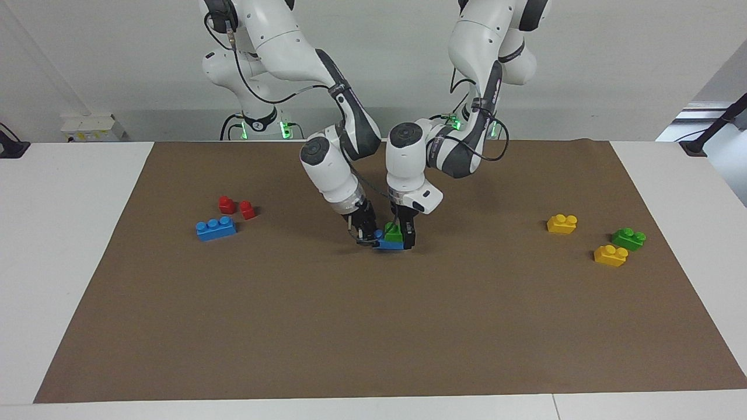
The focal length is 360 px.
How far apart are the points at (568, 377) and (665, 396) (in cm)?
21.2
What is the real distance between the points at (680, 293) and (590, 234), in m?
0.25
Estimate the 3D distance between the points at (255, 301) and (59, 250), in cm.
57.2
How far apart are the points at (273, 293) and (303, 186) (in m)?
0.36
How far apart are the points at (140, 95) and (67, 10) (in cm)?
42.1
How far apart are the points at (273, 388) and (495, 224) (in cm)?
72.4
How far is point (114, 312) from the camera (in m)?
0.88
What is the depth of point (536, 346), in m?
0.85
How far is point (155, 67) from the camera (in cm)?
166.3
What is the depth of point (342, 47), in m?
1.63
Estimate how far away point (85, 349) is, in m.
0.83
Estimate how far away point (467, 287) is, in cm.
93.8
